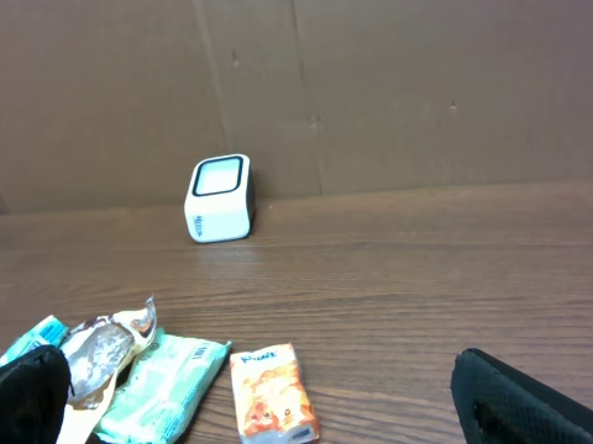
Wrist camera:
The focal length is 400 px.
For alignment with the green wipes pack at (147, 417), would you move the gripper left or right?
left
How far from the camera would you say the green wipes pack is (centimeters)? Round it. Number only.
28
Estimate the straight-line distance from the gripper tips to the orange packet. (in centimeters) Round it. Number only.
19
